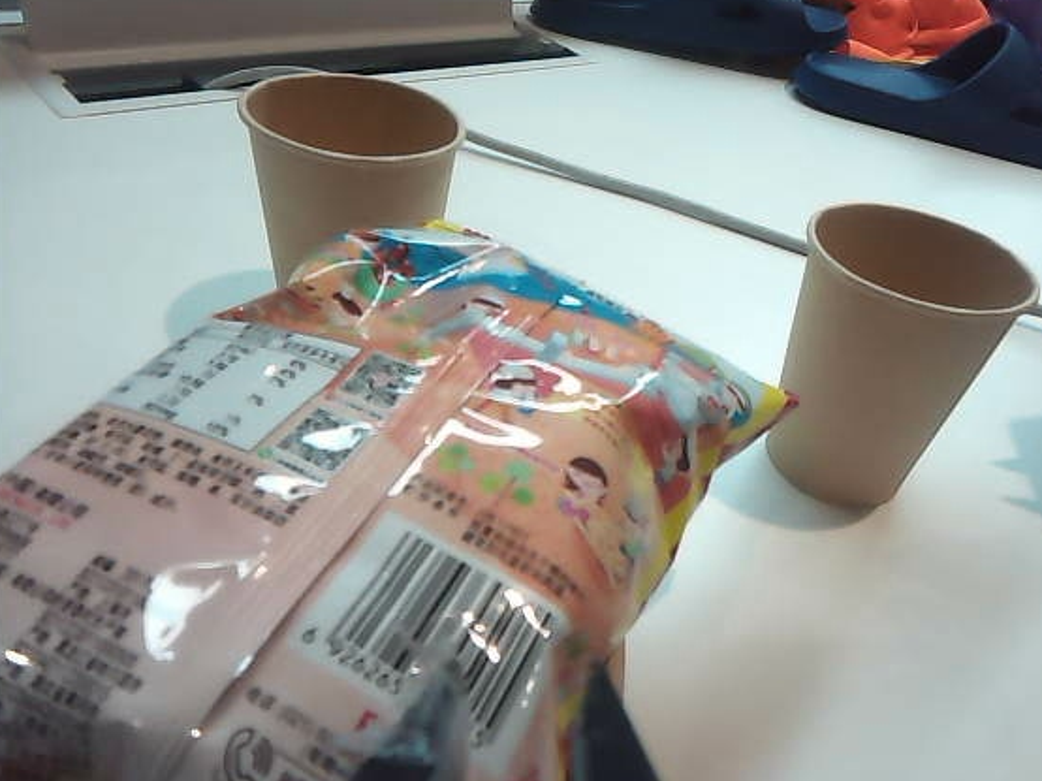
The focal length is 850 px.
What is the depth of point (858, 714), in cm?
24.5
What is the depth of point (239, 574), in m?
0.13
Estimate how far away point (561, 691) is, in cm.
13.4
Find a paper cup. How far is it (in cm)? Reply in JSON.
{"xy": [909, 300], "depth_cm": 25.5}
